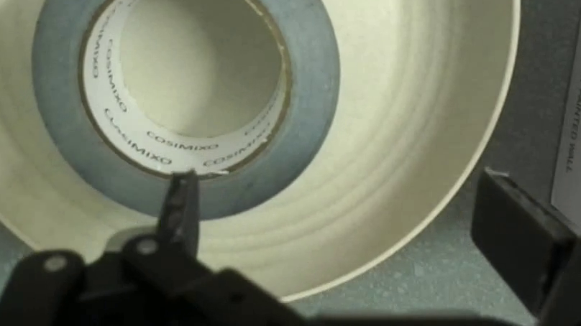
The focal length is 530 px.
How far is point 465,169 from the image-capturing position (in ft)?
0.760

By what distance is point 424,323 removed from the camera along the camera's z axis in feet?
0.327

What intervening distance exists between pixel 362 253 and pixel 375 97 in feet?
0.240

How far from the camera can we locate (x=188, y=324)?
95 mm

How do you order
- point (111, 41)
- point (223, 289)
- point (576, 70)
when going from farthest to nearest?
point (576, 70) > point (111, 41) > point (223, 289)

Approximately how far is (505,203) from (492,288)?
0.162 m

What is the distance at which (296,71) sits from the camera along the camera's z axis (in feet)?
0.635

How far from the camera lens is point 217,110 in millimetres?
254

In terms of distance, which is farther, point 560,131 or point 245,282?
point 560,131

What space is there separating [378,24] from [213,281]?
176 millimetres

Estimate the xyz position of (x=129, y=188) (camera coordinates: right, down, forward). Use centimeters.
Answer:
(-6.4, 1.0, 20.7)

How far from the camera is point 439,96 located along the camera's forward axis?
0.799 ft

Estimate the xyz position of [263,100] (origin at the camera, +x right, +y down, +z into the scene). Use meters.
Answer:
(-0.013, -0.030, 0.253)

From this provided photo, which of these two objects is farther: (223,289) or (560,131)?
(560,131)

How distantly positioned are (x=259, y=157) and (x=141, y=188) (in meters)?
0.049

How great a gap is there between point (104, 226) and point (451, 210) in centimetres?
17.6

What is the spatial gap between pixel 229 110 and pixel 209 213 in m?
0.062

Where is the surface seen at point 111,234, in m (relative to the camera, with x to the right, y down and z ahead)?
(-0.092, 0.037, 0.265)

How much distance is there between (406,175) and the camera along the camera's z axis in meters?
0.255

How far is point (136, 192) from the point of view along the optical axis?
8.17 inches

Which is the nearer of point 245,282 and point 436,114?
point 245,282

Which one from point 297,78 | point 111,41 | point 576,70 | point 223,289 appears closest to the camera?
point 223,289

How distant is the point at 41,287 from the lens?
9.8 cm
